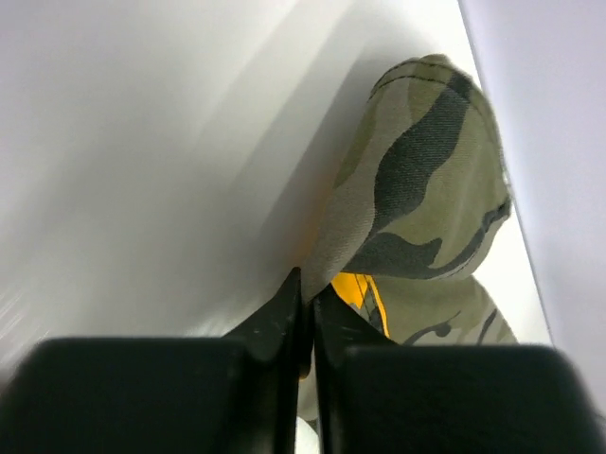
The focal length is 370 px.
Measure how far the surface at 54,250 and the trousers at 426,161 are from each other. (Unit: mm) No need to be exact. 117 mm
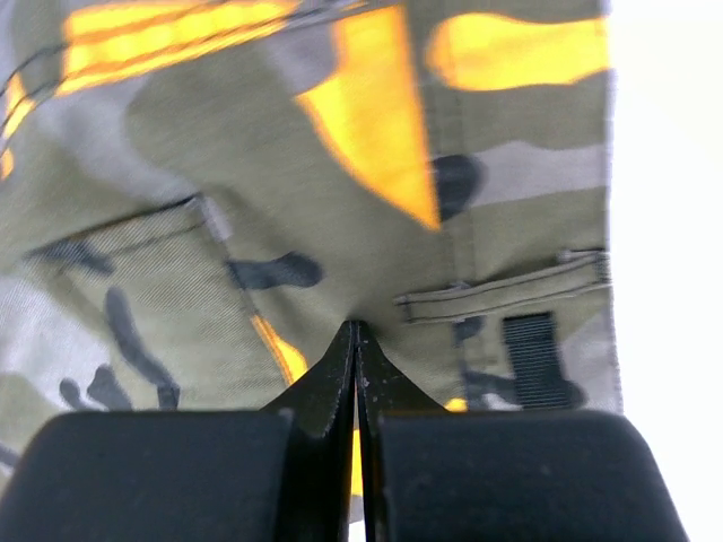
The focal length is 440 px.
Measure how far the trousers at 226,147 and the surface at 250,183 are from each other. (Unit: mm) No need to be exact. 13 mm
